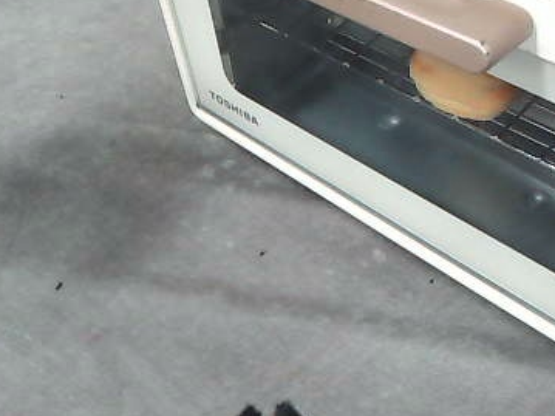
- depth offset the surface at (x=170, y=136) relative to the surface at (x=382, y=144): 103 mm
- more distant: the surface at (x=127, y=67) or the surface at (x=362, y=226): The surface at (x=127, y=67)
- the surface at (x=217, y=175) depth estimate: 459 mm
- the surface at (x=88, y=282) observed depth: 414 mm
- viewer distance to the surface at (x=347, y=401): 350 mm
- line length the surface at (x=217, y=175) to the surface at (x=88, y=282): 108 mm
